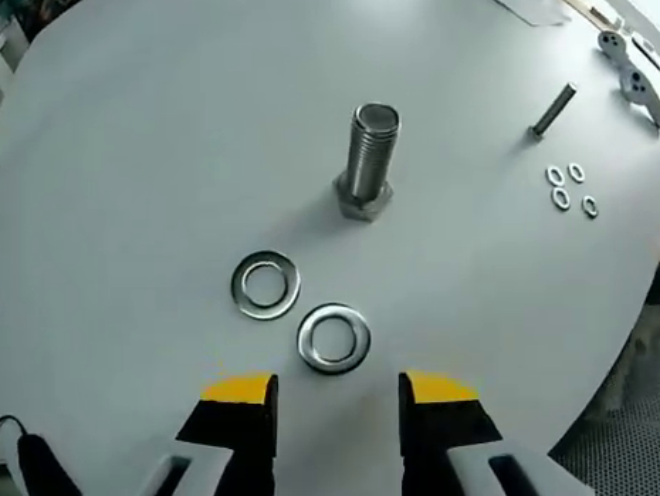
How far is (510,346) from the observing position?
0.146 metres

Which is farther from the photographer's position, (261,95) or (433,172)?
(261,95)

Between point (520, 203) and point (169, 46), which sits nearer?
point (520, 203)

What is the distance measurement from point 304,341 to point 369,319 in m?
0.035

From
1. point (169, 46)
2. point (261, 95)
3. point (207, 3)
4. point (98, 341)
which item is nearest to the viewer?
point (98, 341)

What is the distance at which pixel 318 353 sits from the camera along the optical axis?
146 mm

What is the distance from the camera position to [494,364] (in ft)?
0.469

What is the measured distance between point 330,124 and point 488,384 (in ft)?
0.627

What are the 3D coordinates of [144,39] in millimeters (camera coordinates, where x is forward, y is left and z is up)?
(246, 227, 252)

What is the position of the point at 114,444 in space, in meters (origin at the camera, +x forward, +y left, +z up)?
(0.121, 0.136, -0.123)

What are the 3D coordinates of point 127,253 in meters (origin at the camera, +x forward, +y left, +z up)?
(0.161, 0.130, -0.004)

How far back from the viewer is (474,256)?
0.535 feet

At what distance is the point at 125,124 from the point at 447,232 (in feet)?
0.864

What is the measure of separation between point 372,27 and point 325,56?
2.92 inches

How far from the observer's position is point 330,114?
0.195 meters

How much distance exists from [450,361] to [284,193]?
5.27 inches

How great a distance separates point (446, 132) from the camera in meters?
0.193

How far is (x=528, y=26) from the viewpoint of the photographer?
0.917 feet

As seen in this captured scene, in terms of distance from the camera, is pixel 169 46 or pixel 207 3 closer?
pixel 169 46

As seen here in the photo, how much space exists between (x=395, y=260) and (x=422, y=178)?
0.190ft

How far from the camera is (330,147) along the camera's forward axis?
18.6 cm

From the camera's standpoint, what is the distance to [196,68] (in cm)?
21.6

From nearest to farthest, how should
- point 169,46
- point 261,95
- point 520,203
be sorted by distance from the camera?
point 520,203, point 261,95, point 169,46
